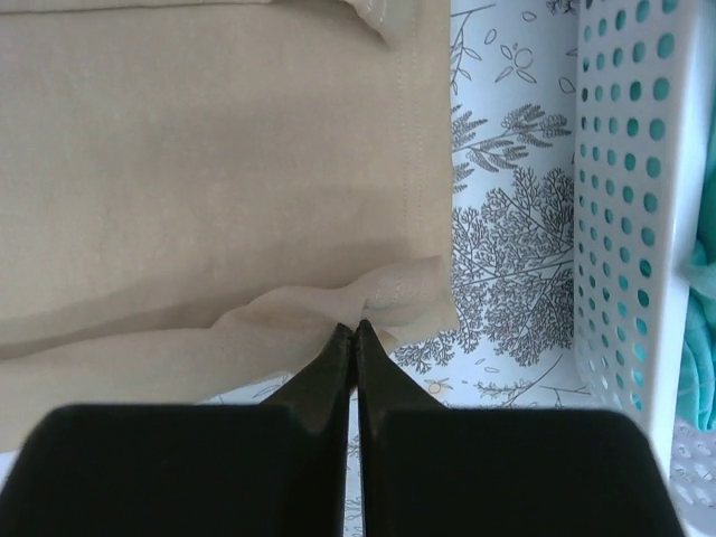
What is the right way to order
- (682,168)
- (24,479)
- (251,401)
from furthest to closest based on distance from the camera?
(251,401) → (682,168) → (24,479)

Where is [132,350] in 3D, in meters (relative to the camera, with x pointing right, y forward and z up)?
(-0.096, 0.185, -0.033)

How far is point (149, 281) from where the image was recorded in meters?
0.191

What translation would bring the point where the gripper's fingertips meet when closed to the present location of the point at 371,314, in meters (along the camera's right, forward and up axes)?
(0.006, 0.014, 0.004)

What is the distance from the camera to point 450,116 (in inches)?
7.40

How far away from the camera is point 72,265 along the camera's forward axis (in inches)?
7.27

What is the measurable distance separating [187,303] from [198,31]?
0.111m

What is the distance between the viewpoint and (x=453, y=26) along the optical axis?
0.177m

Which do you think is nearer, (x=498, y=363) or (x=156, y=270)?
(x=156, y=270)

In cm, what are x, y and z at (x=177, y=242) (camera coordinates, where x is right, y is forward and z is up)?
(-7.8, 18.8, 1.3)

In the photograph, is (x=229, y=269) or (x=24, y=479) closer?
(x=24, y=479)

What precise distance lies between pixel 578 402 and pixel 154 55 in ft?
0.907

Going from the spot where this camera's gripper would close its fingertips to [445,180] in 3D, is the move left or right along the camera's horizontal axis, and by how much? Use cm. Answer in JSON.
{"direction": "right", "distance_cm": 4.0}

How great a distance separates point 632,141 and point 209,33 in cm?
15.6

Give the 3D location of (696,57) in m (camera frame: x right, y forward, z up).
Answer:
(0.084, 0.108, 0.054)

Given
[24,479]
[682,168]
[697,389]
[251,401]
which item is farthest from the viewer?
[251,401]

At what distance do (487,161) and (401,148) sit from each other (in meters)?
0.042

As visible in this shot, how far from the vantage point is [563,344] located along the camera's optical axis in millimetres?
241

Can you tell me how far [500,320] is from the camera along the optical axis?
0.229 metres

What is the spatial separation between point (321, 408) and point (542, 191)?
0.568ft

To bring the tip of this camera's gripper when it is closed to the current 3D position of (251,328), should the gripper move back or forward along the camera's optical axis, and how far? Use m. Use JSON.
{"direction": "forward", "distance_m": 0.021}

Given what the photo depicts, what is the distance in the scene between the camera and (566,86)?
193mm

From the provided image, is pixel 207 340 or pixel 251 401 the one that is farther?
pixel 251 401

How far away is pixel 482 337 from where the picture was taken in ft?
0.758

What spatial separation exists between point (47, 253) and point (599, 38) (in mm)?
232

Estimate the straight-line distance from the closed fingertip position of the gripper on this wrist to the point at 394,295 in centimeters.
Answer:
2.2

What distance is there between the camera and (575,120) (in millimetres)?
198
